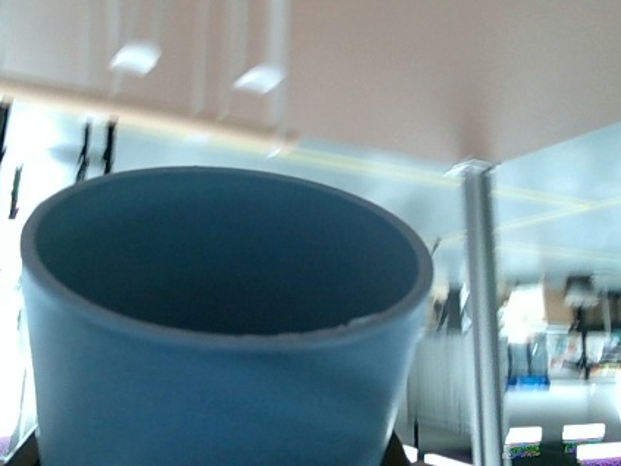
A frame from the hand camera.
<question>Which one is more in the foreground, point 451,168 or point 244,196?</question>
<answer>point 244,196</answer>
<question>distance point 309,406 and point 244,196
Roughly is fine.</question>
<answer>6 centimeters</answer>
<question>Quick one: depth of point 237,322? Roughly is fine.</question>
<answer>14 centimeters</answer>
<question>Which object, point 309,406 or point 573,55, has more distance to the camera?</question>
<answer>point 573,55</answer>
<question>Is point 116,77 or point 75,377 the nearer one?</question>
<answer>point 75,377</answer>
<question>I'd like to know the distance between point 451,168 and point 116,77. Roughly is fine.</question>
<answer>58 centimeters</answer>
